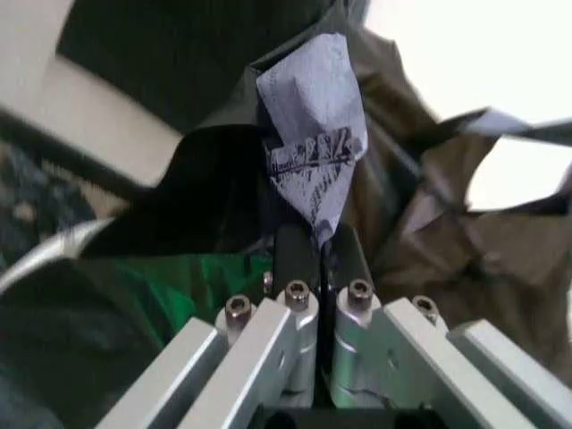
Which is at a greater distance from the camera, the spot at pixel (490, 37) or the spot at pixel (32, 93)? The spot at pixel (490, 37), I'd say.
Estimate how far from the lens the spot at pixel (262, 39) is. 14.6 inches, roughly.
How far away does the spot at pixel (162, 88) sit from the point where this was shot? It's roughly 15.0 inches from the lens.
